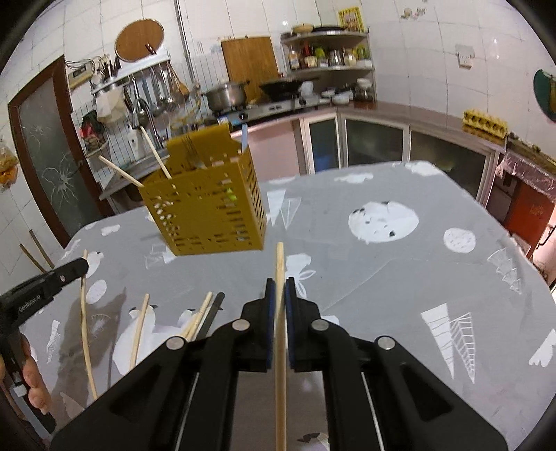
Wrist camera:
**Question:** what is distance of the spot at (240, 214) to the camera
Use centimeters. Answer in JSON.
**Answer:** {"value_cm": 26.5}

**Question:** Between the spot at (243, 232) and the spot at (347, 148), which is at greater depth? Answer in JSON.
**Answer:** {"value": "spot at (347, 148)"}

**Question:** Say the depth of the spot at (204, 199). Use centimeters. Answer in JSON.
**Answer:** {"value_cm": 25.2}

